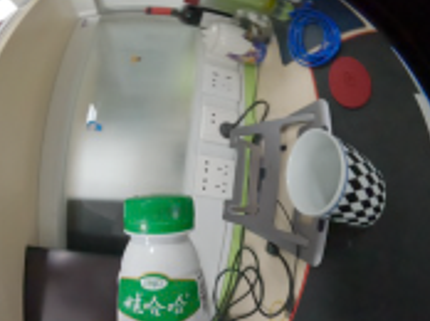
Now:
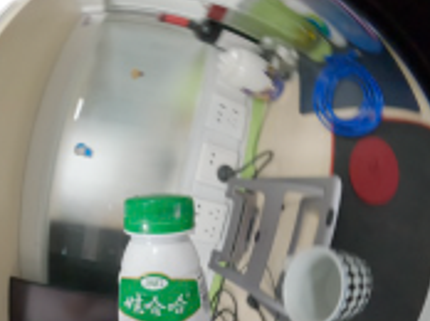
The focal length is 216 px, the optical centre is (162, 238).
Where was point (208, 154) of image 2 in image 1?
[209, 114]
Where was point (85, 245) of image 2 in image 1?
[101, 213]
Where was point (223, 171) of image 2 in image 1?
[225, 127]
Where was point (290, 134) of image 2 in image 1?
[279, 85]
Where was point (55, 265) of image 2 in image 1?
[73, 237]
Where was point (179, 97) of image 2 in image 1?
[175, 73]
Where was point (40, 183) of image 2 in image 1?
[56, 158]
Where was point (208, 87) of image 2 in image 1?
[200, 61]
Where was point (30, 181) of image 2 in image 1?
[47, 157]
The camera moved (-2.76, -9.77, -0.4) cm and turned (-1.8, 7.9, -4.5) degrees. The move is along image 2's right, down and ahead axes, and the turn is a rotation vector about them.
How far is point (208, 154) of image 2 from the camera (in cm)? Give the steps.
Same point in image 1: (209, 114)
Lens distortion: too large to triangulate
Estimated depth ≈ 39.8 cm
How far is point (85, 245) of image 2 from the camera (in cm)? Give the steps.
Same point in image 1: (101, 213)
Lens distortion: small
Without the rotation = (101, 213) rotated by (1.8, -7.9, 4.5) degrees = (70, 198)
Disparity in y = 198 - 245 = -47 px
Pixels from centre = 198 - 238 = -40 px
Depth = (focal length × move down - pixels from centre × move ahead) / disparity = (216 × (-9.77) - (-40) × (-0.4)) / (-47) = (-2110.32 - 16) / (-47) = -2126.32 / (-47) = 45.2 cm
